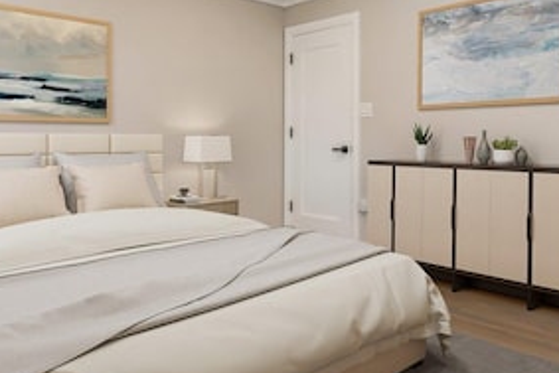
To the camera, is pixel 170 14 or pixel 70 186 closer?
pixel 70 186

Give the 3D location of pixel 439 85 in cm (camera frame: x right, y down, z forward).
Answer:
(129, -84, 417)

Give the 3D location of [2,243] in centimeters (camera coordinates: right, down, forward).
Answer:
(-118, 23, 222)

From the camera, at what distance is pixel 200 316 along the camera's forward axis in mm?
1687

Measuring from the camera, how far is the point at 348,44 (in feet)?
15.7

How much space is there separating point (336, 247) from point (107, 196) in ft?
4.89

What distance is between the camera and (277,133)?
17.6 feet

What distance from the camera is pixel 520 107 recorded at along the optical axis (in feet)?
12.3

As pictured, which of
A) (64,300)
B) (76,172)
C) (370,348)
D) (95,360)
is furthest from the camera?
(76,172)

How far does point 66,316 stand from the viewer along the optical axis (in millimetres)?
1572

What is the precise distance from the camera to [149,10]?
4.21m

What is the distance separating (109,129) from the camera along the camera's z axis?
406 centimetres

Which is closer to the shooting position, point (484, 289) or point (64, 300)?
point (64, 300)

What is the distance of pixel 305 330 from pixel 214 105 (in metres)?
3.23

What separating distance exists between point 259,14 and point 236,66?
0.64 meters

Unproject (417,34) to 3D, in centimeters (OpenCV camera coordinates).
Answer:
(115, -129, 425)

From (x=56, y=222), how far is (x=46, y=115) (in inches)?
57.9

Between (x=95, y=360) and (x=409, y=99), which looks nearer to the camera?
(x=95, y=360)

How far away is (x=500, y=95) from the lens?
3.83 meters

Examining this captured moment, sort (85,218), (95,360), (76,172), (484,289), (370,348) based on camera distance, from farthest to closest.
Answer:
(484,289) → (76,172) → (85,218) → (370,348) → (95,360)

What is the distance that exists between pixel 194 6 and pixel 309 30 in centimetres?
121

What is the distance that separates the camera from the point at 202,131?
471 centimetres

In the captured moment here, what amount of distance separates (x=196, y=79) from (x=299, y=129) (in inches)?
48.8
